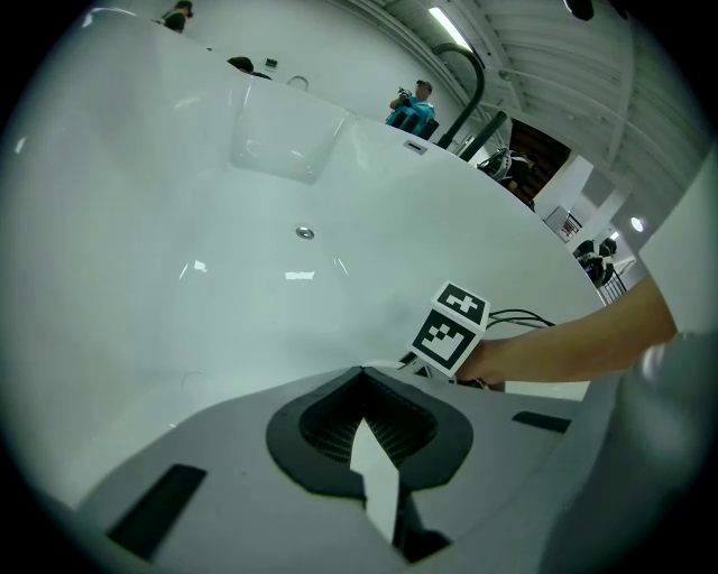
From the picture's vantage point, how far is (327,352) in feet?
1.167

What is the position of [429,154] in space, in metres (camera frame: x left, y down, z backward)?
(-0.194, -0.375, -0.386)

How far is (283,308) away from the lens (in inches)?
14.41

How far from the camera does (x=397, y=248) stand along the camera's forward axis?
1.468 ft

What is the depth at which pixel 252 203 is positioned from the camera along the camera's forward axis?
0.526 metres

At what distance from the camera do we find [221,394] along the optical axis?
0.203 metres

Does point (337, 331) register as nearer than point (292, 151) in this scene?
Yes

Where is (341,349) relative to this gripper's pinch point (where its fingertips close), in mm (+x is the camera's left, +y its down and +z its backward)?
(51, 91, -269)

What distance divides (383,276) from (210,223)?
529 millimetres

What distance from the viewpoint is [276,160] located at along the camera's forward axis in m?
0.696

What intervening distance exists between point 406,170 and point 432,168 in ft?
0.284

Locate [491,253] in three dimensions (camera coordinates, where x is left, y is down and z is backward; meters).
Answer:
(-0.257, -0.065, -0.279)

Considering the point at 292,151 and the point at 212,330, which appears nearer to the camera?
the point at 212,330

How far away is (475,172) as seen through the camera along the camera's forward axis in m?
0.300

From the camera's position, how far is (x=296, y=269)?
45.7 cm

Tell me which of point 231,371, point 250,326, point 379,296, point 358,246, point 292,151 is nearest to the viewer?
point 231,371

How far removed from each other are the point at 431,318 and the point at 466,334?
3.9 cm

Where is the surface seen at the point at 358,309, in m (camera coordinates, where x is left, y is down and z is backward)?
(0.005, 0.065, -0.482)

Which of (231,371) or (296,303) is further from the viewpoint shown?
(296,303)

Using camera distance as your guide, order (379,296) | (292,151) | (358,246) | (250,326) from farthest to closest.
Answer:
(292,151) → (358,246) → (379,296) → (250,326)

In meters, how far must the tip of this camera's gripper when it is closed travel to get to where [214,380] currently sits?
0.287

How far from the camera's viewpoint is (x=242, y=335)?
283mm

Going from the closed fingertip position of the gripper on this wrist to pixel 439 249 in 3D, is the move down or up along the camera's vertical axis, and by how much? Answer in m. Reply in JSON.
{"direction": "up", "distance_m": 0.140}

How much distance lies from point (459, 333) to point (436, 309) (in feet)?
0.110

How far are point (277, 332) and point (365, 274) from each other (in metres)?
0.301

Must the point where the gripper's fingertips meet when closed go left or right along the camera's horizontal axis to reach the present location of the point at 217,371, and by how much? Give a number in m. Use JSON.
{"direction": "left", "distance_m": 0.250}

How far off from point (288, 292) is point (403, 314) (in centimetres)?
29.2
